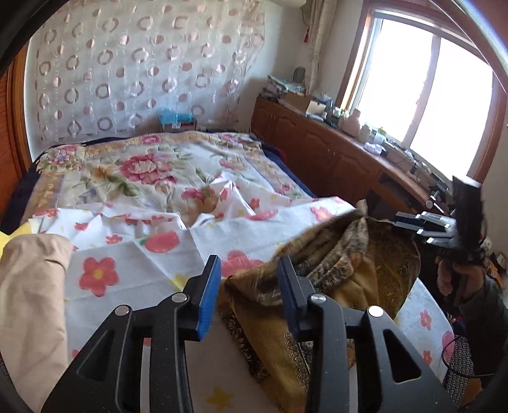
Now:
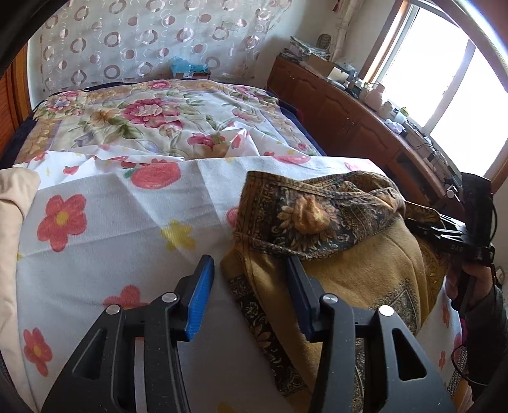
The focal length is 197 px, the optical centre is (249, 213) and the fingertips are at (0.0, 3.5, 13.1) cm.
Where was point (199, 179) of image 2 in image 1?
[192, 244]
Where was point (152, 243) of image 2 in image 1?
[165, 289]
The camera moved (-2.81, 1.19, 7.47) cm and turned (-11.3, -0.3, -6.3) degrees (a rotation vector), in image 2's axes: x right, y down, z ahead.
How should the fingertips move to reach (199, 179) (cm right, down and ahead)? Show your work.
Same point in image 1: (192, 244)
Lens distortion: too large to triangulate
Estimated depth: about 16.5 cm
Right of the camera = (x - centre x) * depth / focal length = (199 - 249) * 16.5 / 197 = -4.2 cm
Down from the camera = (y - centre y) * depth / focal length = (179 - 213) * 16.5 / 197 = -2.8 cm
From the fingertips = (right, down, depth) - fingertips = (-4.2, -2.8, 16.5) - (0.0, 3.5, 13.1) = (-4.2, -6.3, 3.4) cm
Between the fingers? no
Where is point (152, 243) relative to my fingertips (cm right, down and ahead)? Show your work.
Same point in image 1: (165, 289)
Lens distortion: too large to triangulate
Estimated depth: about 11.9 cm
Right of the camera: about -6.5 cm
Down from the camera: about 1.9 cm
From the fingertips = (right, down, depth) - fingertips = (-6.5, 1.9, 11.9) - (0.0, 3.5, 13.1) = (-6.5, -1.6, -1.2) cm
Between the fingers? no
